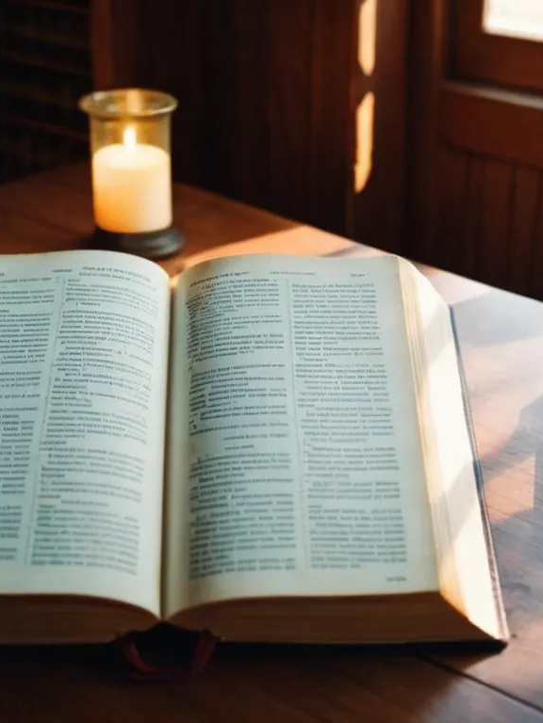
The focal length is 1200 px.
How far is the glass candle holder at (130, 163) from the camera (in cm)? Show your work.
Edges: (129, 88), (137, 255)
Real size: about 18.8 cm
Size in the image = sqrt((137 - 129)^2 + (255 - 88)^2) = 167 px
Depth = focal length * real size / size in the image = 1200 * 18.8 / 167 = 135.1 cm
